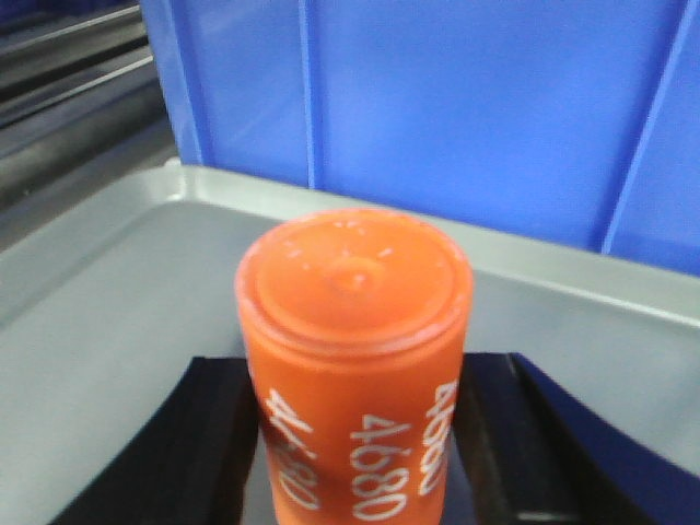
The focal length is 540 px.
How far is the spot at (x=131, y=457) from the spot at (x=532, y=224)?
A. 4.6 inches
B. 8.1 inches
B
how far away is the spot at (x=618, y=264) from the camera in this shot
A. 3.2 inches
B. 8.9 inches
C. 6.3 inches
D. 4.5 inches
B
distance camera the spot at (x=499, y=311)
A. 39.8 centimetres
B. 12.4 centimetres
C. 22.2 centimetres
C
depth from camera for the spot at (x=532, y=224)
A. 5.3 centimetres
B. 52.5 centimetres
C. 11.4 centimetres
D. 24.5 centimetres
D
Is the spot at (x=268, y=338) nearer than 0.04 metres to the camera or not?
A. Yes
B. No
B
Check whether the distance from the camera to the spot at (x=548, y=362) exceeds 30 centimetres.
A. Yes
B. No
B
